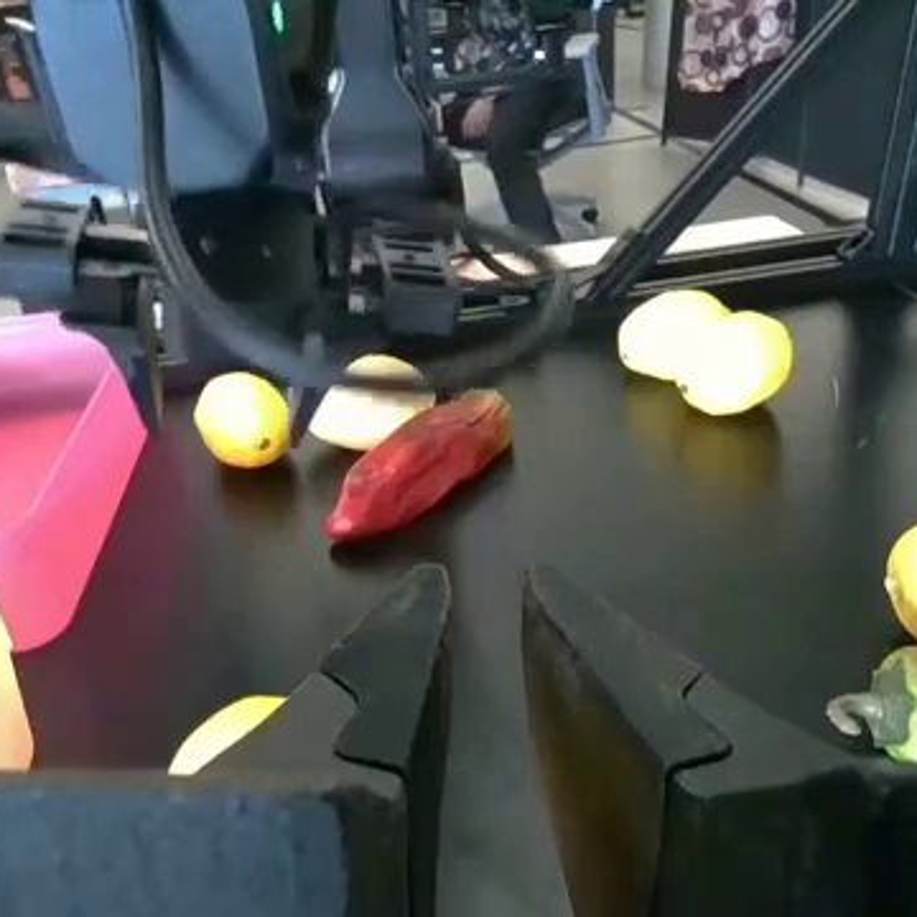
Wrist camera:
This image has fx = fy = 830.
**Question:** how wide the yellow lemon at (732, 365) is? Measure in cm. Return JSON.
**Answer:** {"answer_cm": 6.3}

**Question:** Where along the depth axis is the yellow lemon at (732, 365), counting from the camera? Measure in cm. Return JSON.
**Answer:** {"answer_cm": 44.7}

